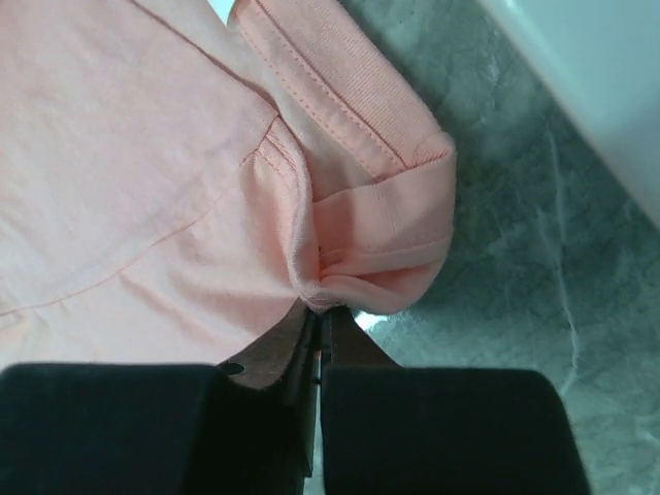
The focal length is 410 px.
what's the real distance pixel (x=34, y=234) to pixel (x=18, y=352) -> about 99 mm
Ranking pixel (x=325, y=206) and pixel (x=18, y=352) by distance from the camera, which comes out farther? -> pixel (x=18, y=352)
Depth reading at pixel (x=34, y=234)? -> about 207 mm
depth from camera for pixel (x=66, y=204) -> about 188 mm
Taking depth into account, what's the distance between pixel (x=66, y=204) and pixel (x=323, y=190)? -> about 134 mm
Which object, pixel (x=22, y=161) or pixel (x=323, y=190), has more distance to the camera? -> pixel (x=22, y=161)
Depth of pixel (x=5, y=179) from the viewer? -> about 200 mm
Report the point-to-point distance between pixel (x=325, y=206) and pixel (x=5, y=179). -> about 176 mm
